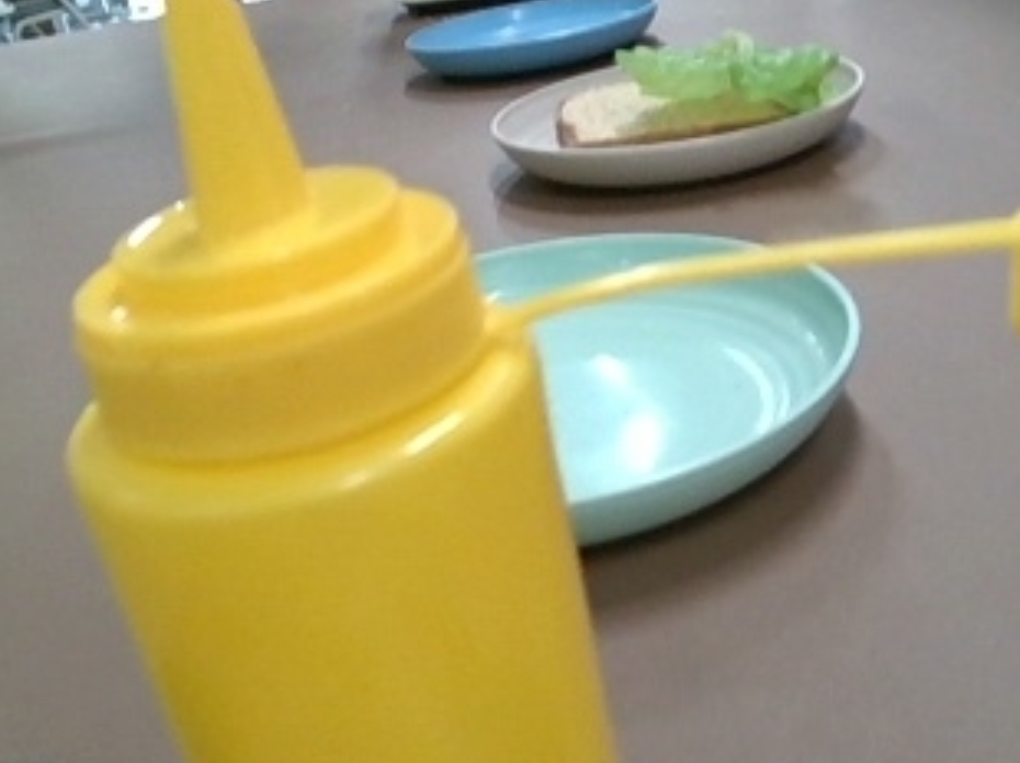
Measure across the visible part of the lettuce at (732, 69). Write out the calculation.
Physical size ≈ 10.4 cm
Edge pixels: (616, 59), (826, 77)
Size in the image = √((826 − 616)² + (77 − 59)²) = 211 px
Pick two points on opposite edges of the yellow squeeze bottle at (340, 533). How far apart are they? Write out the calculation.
Physical size ≈ 4.2 cm
Edge pixels: (113, 580), (558, 490)
Size in the image = √((558 − 113)² + (580 − 490)²) = 454 px
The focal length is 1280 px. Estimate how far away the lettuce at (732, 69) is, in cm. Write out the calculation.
Depth = focal length × physical size ÷ size in the image = 1280 × 10.4 ÷ 211 = 63.1 cm
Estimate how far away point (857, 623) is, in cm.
28.8
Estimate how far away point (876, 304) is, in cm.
45.3
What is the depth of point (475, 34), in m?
1.038
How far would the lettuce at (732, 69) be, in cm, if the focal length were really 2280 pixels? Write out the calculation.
Depth = focal length × physical size ÷ size in the image = 2280 × 10.4 ÷ 211 = 112.4 cm
